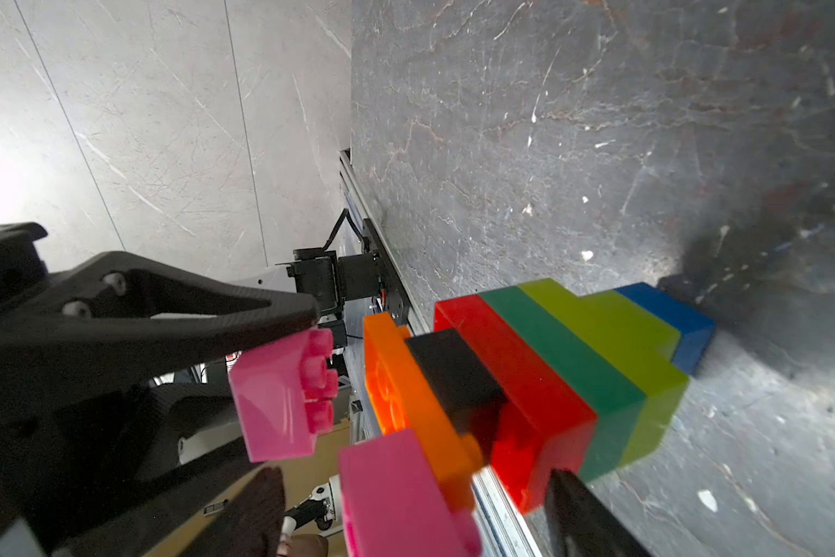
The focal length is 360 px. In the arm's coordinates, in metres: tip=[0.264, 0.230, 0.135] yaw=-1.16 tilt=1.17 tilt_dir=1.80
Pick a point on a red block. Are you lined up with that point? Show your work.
Red block: at (545, 426)
Spot straight below the gripper: (521, 450)
Error right in the picture ≈ 0.004 m
Error up in the picture ≈ 0.010 m
Picture right, in the arm's axes = (cos(yaw), sin(yaw)) = (cos(-1.16), sin(-1.16)) = (0.399, -0.917)
Picture up, in the arm's axes = (-sin(yaw), cos(yaw)) = (0.917, 0.399)
Move = error right × picture right + error up × picture up = 0.004 × (0.399, -0.917) + 0.010 × (0.917, 0.399) = (0.011, 0.000) m
Target = tip + move = (0.264, 0.230) + (0.011, 0.000) = (0.275, 0.230) m
Distance to move = √(0.011² + 0.000²) = 0.011 m
Lined up (within 0.02 m)? 0.011 < 0.02, so yes
